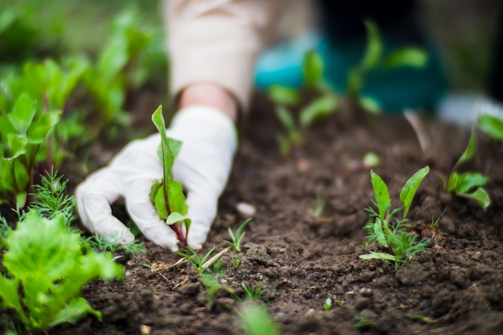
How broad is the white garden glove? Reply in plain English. Best guess: 95mm.
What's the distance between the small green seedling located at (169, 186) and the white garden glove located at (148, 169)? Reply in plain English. Around 46mm, point to point.
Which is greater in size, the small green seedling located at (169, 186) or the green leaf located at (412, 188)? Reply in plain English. The small green seedling is larger.
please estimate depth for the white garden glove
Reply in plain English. Approximately 582mm.
